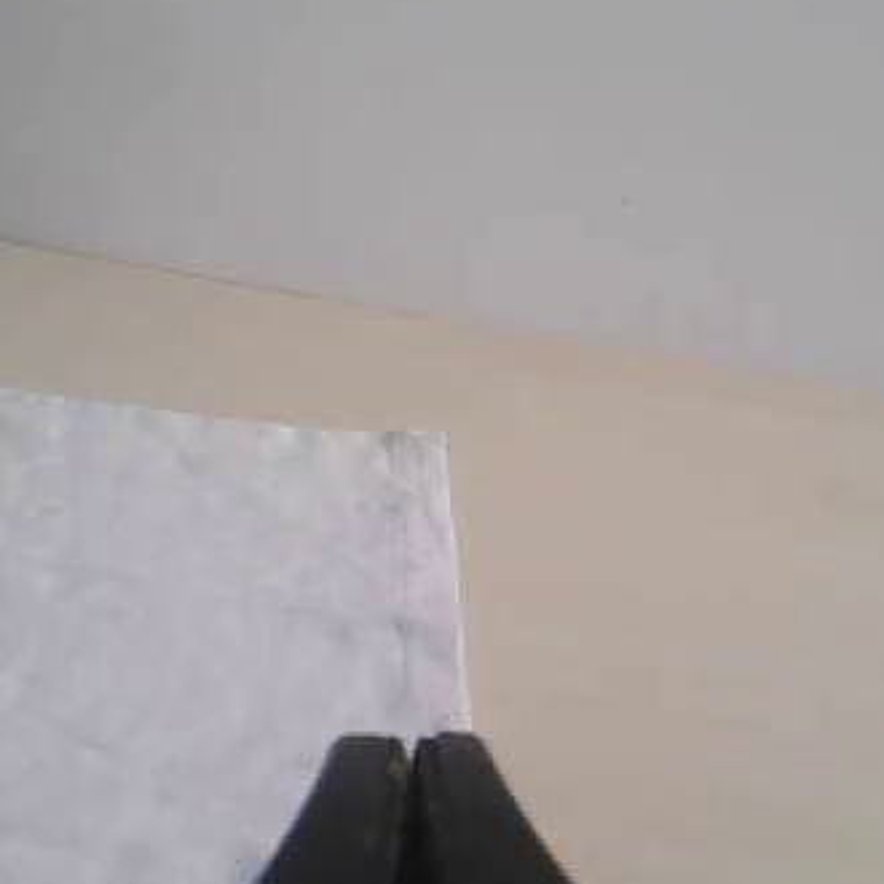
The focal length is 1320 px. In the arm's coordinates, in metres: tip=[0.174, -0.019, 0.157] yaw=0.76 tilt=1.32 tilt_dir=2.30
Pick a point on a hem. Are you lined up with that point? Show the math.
Hem: at (424, 569)
Going straight down, the gripper lands: below the picture
Offset right in the picture ≈ 0.037 m
Offset up in the picture ≈ 0.282 m
Picture right, in the arm's axes = (cos(yaw), sin(yaw)) = (cos(0.76), sin(0.76)) = (0.725, 0.689)
Picture up, in the arm's axes = (-sin(yaw), cos(yaw)) = (-0.689, 0.725)
Move = offset right × picture right + offset up × picture up = 0.037 × (0.725, 0.689) + 0.282 × (-0.689, 0.725) = (-0.167, 0.230) m
Goal = tip + move = (0.174, -0.019) + (-0.167, 0.230) = (0.007, 0.211) m
Length of the move = √((-0.167)² + 0.230²) = 0.284 m
Lined up (within 0.02 m)? 0.284 ≥ 0.02, so no
